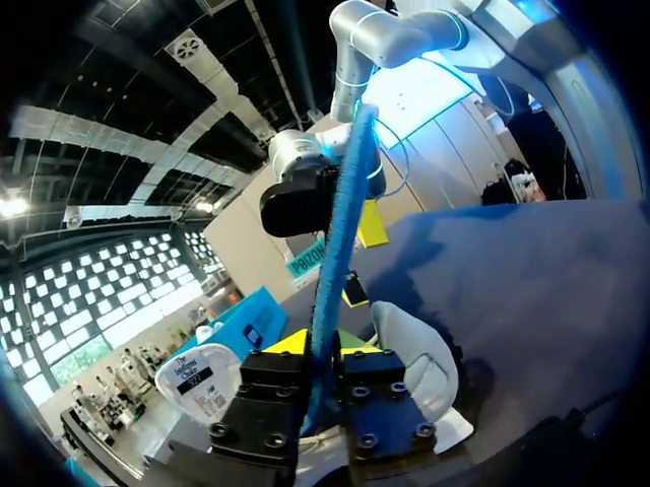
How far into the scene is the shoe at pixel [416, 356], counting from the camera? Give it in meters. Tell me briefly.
About 0.10 m from the camera.
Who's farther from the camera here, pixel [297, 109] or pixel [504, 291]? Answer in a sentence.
It's pixel [297, 109].
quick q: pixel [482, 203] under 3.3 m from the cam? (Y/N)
Y
